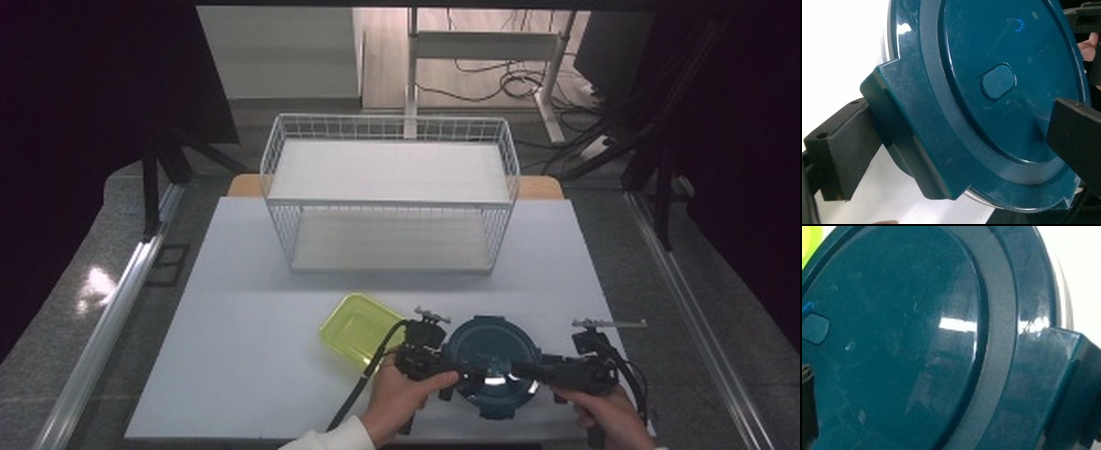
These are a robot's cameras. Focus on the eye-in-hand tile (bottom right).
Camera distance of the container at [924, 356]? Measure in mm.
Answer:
About 100 mm.
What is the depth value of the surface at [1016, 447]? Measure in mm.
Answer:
The surface at [1016, 447] sits about 74 mm away.
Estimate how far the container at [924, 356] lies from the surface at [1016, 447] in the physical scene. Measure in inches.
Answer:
About 1.5 in, straight-line.
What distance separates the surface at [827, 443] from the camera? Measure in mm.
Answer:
That's 109 mm.
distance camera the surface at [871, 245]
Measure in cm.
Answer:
Roughly 13.4 cm.
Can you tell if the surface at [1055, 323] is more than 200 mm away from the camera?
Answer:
No
